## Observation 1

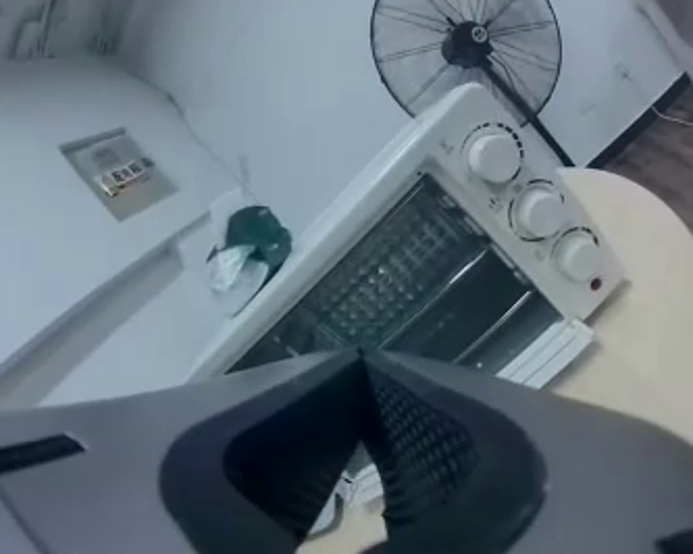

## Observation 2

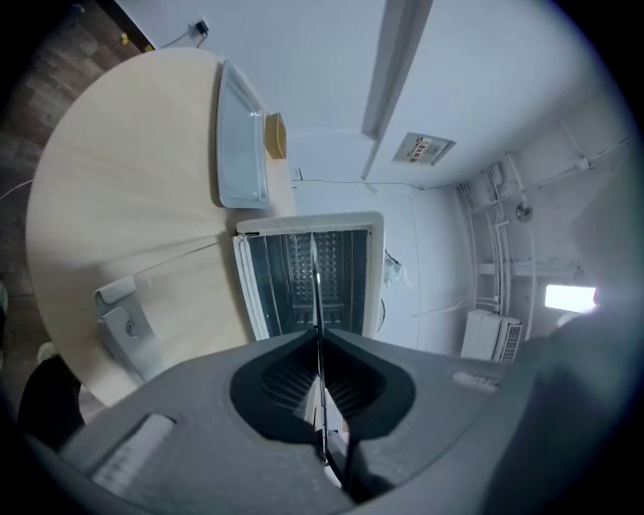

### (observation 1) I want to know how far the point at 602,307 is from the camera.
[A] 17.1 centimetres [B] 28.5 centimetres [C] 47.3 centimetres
B

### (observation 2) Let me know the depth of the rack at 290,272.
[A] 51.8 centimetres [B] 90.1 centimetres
A

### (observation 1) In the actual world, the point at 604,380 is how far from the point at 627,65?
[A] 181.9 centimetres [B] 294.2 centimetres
A

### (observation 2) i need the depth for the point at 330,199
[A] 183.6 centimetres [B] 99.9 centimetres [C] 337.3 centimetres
A

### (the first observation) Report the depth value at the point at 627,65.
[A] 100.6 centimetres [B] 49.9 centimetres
A

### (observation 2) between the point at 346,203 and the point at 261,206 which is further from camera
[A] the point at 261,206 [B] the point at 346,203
B

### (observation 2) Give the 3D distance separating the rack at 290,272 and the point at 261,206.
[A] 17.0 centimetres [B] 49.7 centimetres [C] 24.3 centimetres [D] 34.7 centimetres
C

